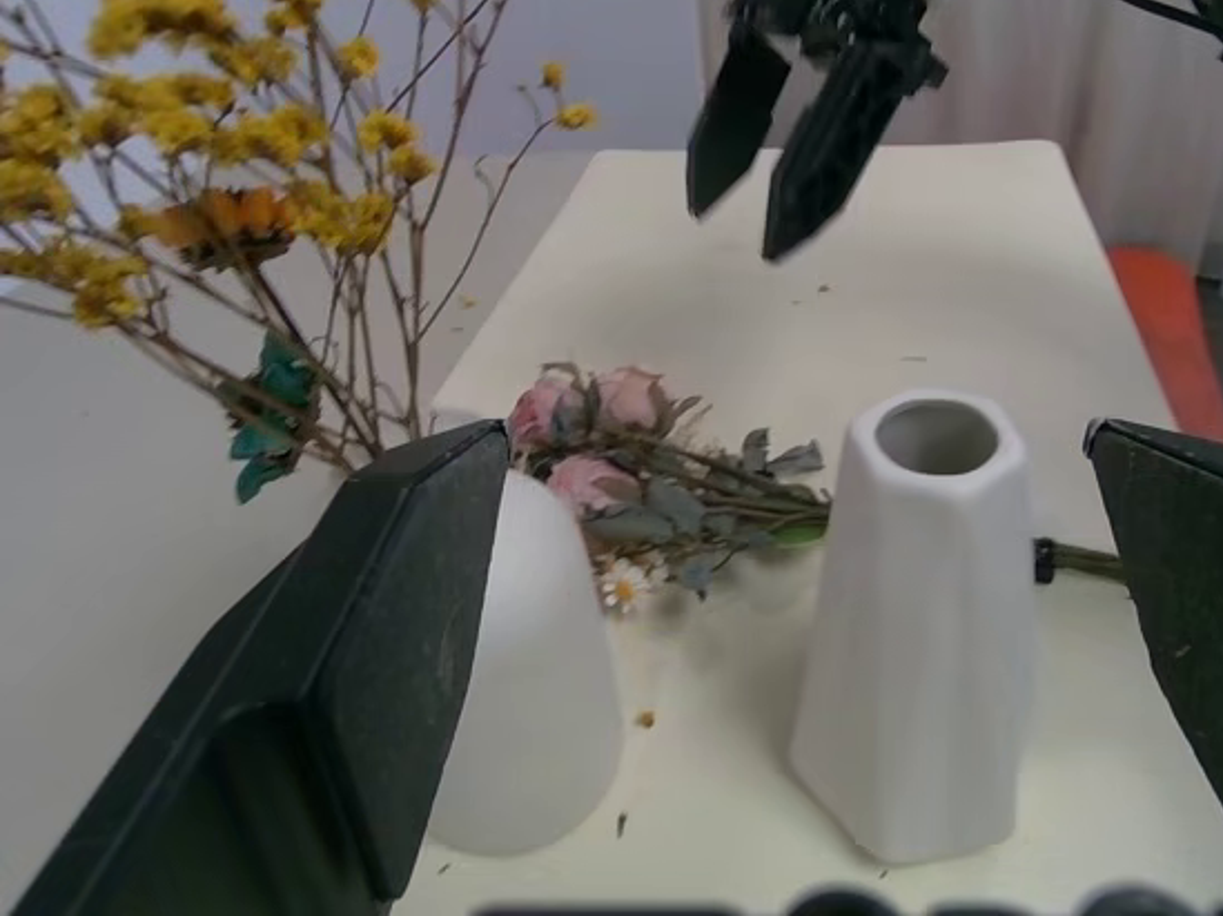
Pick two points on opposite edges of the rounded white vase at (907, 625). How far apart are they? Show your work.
Real size ≈ 5.8 cm
Edge pixels: (817, 613), (1035, 643)
Size in pixels = sqrt((1035 - 817)^2 + (643 - 613)^2) = 220 px
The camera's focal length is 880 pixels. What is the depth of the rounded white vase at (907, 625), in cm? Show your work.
Depth = focal length * real size / size in pixels = 880 * 5.8 / 220 = 23.2 cm
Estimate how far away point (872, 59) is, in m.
0.280
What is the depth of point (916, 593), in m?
0.213
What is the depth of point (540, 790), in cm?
26.0
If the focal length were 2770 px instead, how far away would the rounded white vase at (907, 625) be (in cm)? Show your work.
Depth = focal length * real size / size in pixels = 2770 * 5.8 / 220 = 73.0 cm
